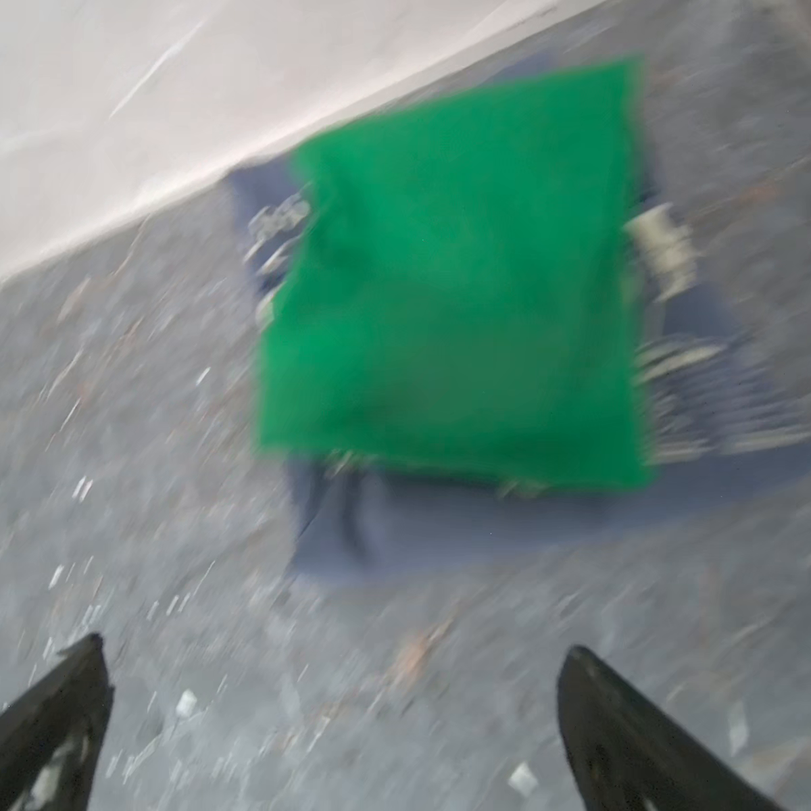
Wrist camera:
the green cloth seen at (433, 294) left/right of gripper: right
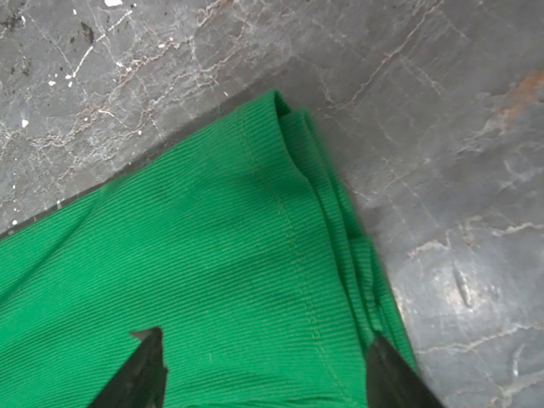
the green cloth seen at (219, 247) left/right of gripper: left
